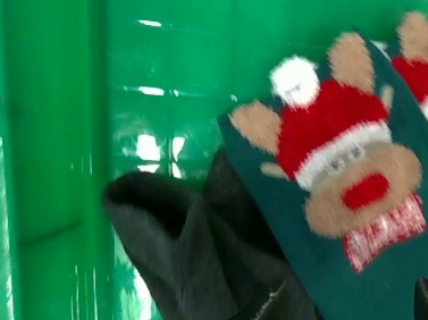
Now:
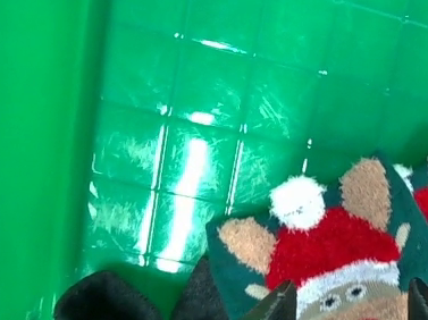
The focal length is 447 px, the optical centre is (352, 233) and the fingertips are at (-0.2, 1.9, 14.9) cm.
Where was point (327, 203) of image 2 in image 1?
[320, 78]
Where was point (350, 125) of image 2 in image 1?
[326, 17]
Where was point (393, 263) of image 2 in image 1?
[383, 124]
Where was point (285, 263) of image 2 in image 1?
[292, 141]
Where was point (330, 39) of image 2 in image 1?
out of view
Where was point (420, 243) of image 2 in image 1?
[404, 103]
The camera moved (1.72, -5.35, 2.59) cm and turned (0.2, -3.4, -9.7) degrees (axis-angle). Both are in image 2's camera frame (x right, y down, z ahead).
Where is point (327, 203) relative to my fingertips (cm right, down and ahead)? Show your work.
Same point in image 1: (320, 78)
Lens distortion: small
With the camera's turn undone = (320, 78) rotated by (-0.2, 3.4, 9.7) degrees = (373, 79)
Parallax in y = 79 - 203 = -124 px
Pixels from centre = 79 - 233 = -154 px
Depth = (focal length * move down - pixels from centre * move ahead) / parallax = (447 * (-5.35) - (-154) * 2.59) / (-124) = (-2391.45 - (-398.86)) / (-124) = -1992.59 / (-124) = 16.1 cm
Right of the camera = (x - centre x) * depth / focal length = (327 - 352) * 16.1 / 447 = -0.9 cm
Down from the camera = (y - centre y) * depth / focal length = (203 - 233) * 16.1 / 447 = -1.1 cm
Offset = (right, down, depth) - fingertips = (-0.9, -1.1, 16.1) - (-0.2, 1.9, 14.9) = (-0.7, -3.0, 1.2) cm
Would closing now pinch that exact spot? no
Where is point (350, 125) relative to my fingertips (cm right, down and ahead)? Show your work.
Same point in image 1: (326, 17)
Lens distortion: small
With the camera's turn undone = (326, 17) rotated by (-0.2, 3.4, 9.7) degrees = (389, 20)
Parallax in y = 20 - 125 = -105 px
Pixels from centre = 20 - 233 = -213 px
Depth = (focal length * move down - pixels from centre * move ahead) / parallax = (447 * (-5.35) - (-213) * 2.59) / (-105) = (-2391.45 - (-551.67)) / (-105) = -1839.78 / (-105) = 17.5 cm
Right of the camera = (x - centre x) * depth / focal length = (350 - 352) * 17.5 / 447 = -0.1 cm
Down from the camera = (y - centre y) * depth / focal length = (125 - 233) * 17.5 / 447 = -4.2 cm
Offset = (right, down, depth) - fingertips = (-0.1, -4.2, 17.5) - (-0.2, 1.9, 14.9) = (0.1, -6.1, 2.6) cm
Would closing now pinch that exact spot? no
